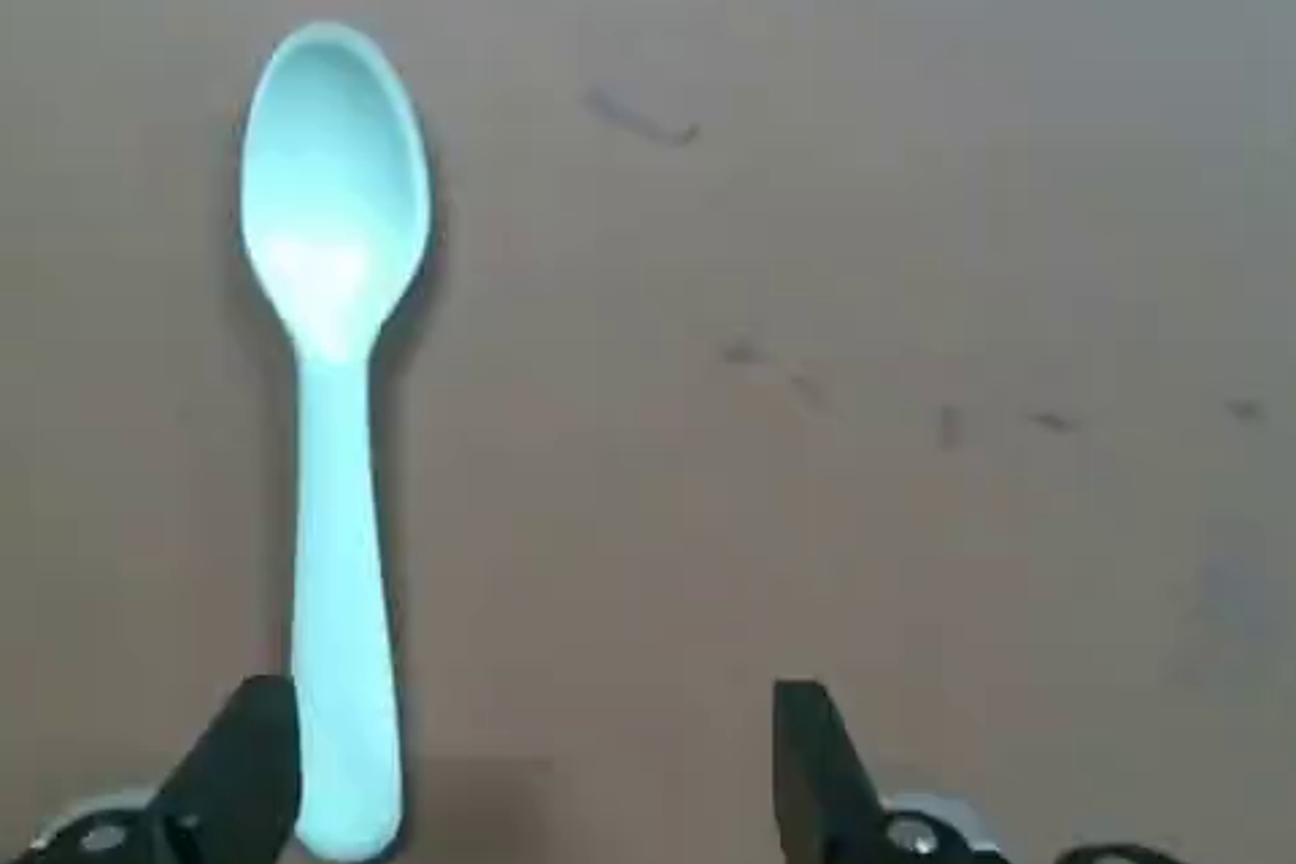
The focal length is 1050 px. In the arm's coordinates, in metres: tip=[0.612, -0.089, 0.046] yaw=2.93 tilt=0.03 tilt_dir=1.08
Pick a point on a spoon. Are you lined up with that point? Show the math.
Spoon: at (336, 166)
Spot straight below the gripper: (558, 598)
Offset right in the image ≈ -0.038 m
Offset up in the image ≈ 0.081 m
Image right, in the arm's axes = (cos(yaw), sin(yaw)) = (cos(2.93), sin(2.93)) = (-0.978, 0.210)
Image up, in the arm's axes = (-sin(yaw), cos(yaw)) = (-0.210, -0.978)
Move = offset right × image right + offset up × image up = -0.038 × (-0.978, 0.210) + 0.081 × (-0.210, -0.978) = (0.020, -0.087) m
New position = tip + move = (0.612, -0.089) + (0.020, -0.087) = (0.632, -0.176) m
Length of the move = √(0.020² + (-0.087)²) = 0.089 m
Lined up (within 0.02 m)? 0.089 ≥ 0.02, so no
